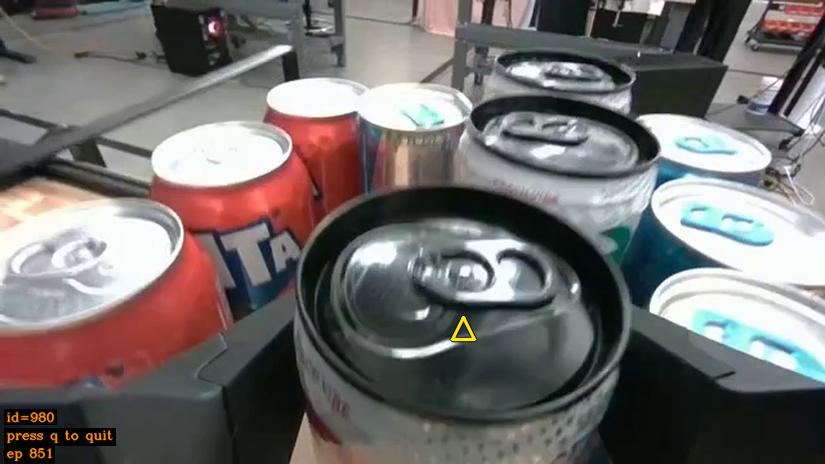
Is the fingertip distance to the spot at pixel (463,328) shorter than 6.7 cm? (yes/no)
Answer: Yes.
